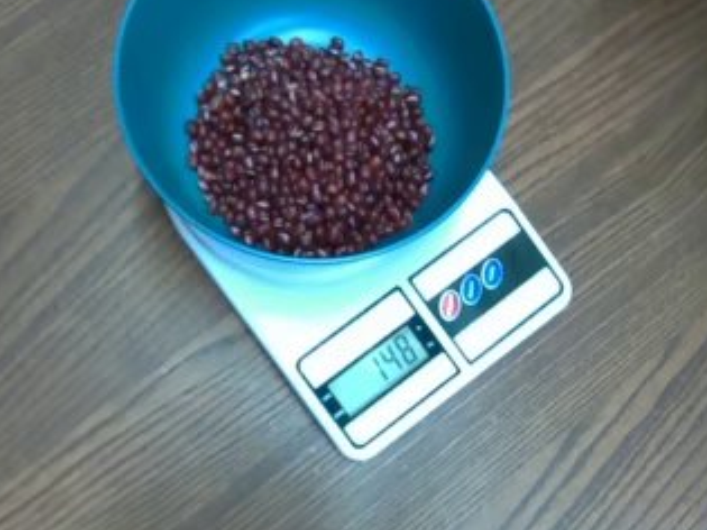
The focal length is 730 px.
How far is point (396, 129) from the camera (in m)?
0.359
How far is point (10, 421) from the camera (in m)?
0.374
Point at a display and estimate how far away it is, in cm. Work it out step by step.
Pixel: (398, 353)
Opposite edges: (337, 401), (418, 341)
Span in the image = √((418 − 337)² + (401 − 341)²) = 101 px
True span ≈ 5.2 cm
Distance from the camera = focal length × true span / span in the image = 730 × 5.2 / 101 = 37.6 cm
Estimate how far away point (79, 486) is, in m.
0.371
